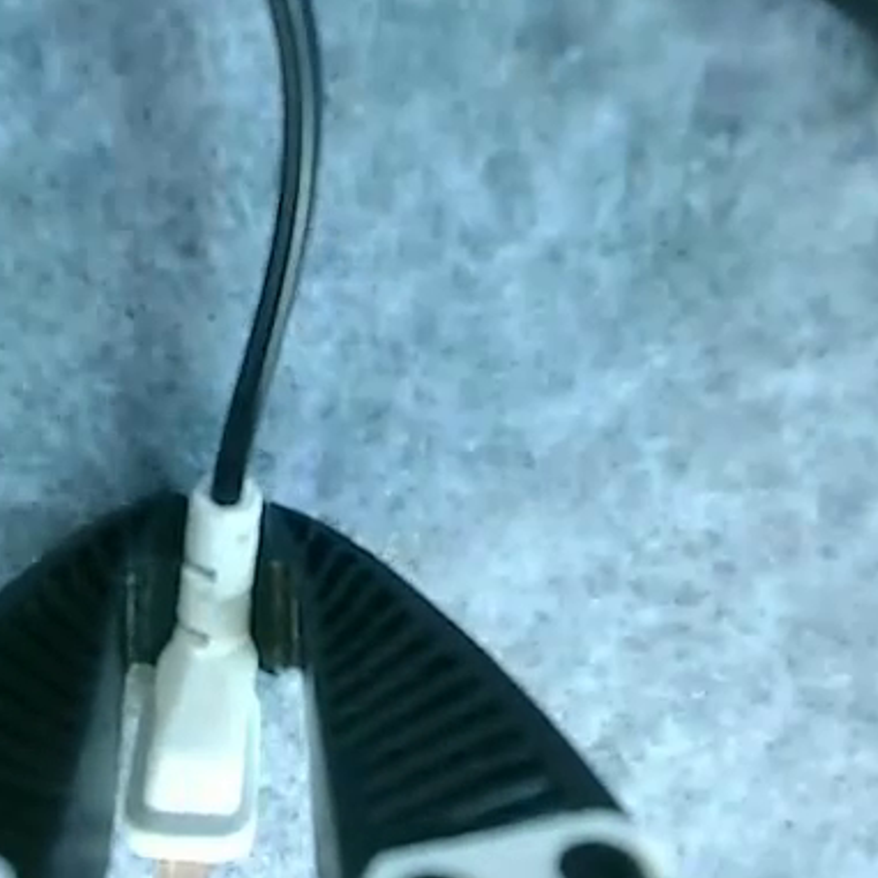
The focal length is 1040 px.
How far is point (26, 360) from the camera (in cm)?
10.8
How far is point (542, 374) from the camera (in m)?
0.11
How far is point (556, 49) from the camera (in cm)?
9.4
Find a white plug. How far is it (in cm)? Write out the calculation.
Location: (194, 773)
Edges: (154, 670), (258, 675)
Span in the image = √((258 - 154)² + (675 - 670)²) = 104 px
Physical span ≈ 1.1 cm
Distance = focal length × physical span / span in the image = 1040 × 1.1 / 104 = 11.0 cm
